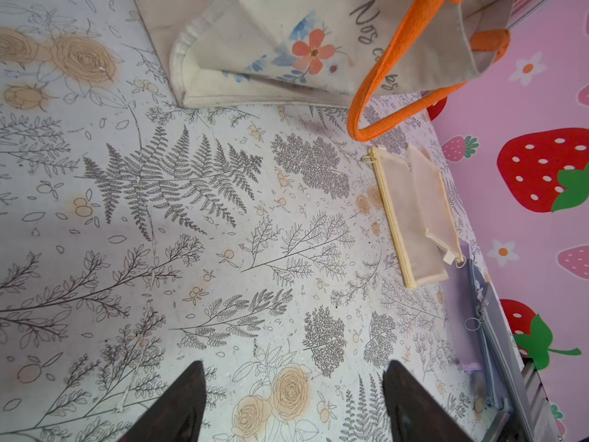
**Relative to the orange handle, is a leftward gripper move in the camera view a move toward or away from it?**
away from

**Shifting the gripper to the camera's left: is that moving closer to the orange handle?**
no

